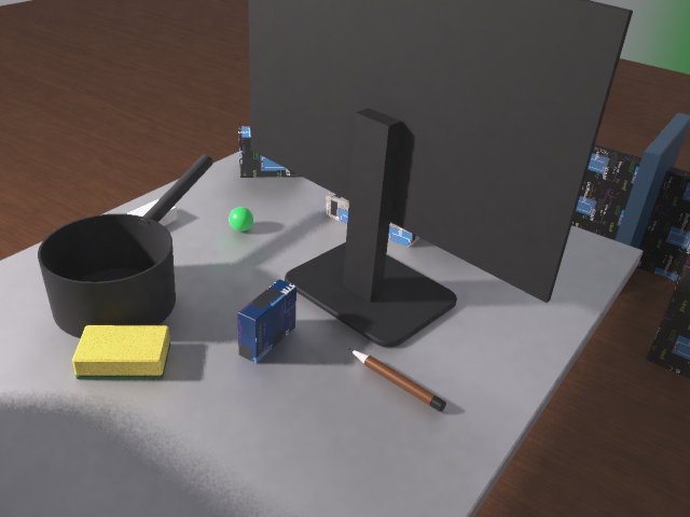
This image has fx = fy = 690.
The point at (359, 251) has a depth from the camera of 0.96 metres.
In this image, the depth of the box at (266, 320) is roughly 0.86 metres.
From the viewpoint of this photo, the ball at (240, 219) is 1.11 metres away.
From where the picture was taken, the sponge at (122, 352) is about 0.83 metres away.
